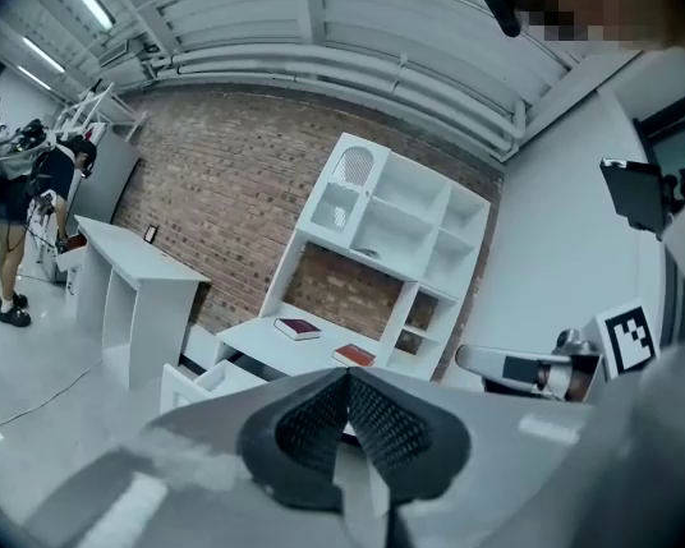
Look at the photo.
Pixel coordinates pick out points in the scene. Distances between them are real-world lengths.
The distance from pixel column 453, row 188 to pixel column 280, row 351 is 124 cm.
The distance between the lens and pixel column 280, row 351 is 70 cm.
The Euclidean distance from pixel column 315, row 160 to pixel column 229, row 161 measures 68 cm.
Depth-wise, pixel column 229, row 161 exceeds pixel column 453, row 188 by 25 cm.
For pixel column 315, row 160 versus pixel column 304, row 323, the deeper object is pixel column 315, row 160.
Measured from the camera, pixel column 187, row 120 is 123 cm away.
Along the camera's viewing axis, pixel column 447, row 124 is 113 cm out.
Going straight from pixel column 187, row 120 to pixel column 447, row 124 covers 231 cm.
